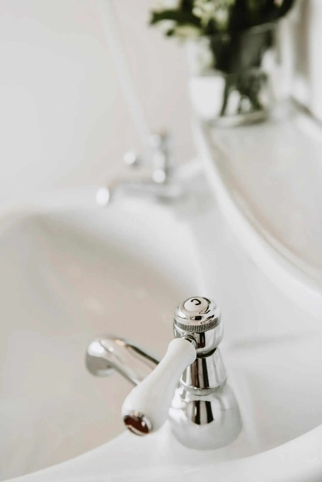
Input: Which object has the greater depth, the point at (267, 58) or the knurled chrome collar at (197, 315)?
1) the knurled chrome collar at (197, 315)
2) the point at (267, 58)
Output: 2
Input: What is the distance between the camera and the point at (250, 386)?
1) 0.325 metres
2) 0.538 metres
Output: 2
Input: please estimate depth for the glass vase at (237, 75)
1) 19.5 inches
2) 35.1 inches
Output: 2
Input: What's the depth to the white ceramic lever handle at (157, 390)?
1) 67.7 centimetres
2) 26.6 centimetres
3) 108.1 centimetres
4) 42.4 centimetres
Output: 4
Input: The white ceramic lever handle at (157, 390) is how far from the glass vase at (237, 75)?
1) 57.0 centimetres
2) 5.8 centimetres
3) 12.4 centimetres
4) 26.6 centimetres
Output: 1
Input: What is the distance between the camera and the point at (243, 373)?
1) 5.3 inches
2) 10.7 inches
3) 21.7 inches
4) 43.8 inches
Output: 3
